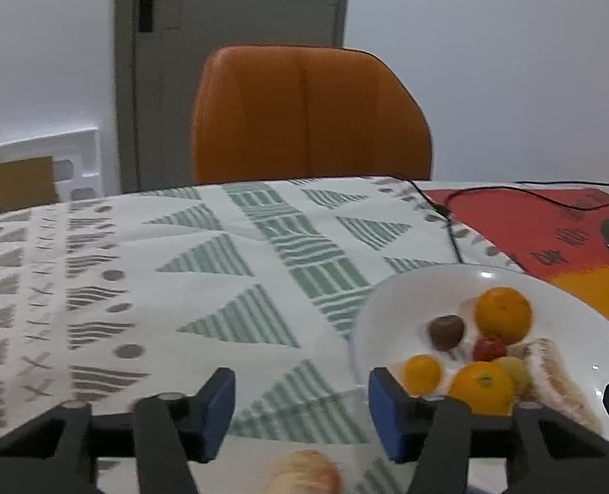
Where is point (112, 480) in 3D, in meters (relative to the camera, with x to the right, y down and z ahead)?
(-0.095, 0.114, 0.182)

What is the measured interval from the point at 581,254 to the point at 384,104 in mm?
495

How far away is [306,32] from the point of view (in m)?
1.61

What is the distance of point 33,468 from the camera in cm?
5.9

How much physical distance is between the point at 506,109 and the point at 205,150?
0.76 metres

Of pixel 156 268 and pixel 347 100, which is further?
pixel 347 100

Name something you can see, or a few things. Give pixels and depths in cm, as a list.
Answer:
- white plate (600,345): 26.0 cm
- orange chair (308,113): 80.5 cm
- small orange (421,374): 23.6 cm
- brown fruit (446,330): 27.6 cm

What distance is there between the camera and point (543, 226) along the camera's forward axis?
0.52m

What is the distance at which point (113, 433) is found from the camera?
0.279ft

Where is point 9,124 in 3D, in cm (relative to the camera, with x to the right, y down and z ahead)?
(-108.1, -46.9, 132.7)

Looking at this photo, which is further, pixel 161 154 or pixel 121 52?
pixel 161 154

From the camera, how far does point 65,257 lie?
0.35 metres

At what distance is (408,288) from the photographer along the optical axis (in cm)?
29.5

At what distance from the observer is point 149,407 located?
0.299 ft

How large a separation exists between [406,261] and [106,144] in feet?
4.80

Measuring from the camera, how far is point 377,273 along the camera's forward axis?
370 mm

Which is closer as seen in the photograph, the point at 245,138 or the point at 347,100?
the point at 245,138

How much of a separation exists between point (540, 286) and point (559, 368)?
0.08 m
